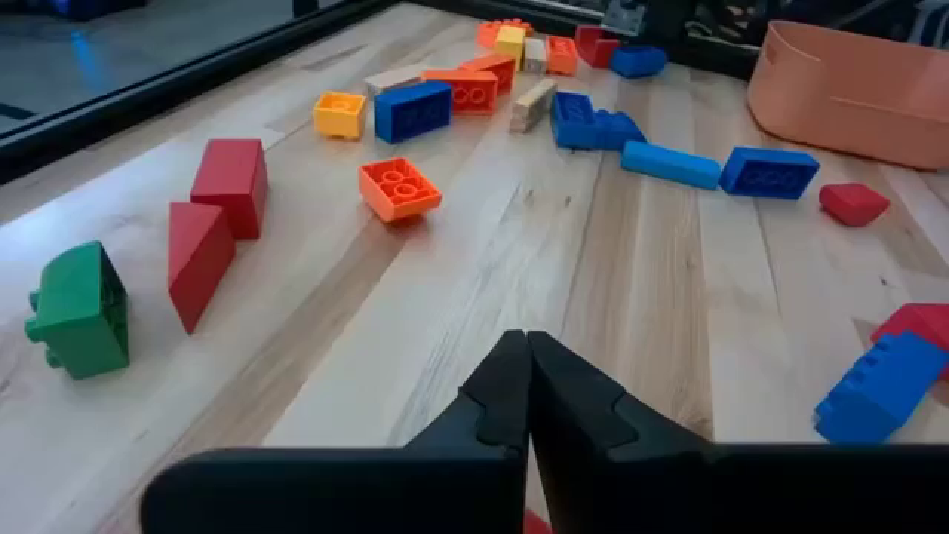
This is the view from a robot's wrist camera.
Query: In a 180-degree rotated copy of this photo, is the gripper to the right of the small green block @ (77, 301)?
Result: No
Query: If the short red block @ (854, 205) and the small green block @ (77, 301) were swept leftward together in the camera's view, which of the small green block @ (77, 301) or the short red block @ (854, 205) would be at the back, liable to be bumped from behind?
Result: The short red block
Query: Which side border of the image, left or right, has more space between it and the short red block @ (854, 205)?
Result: Left
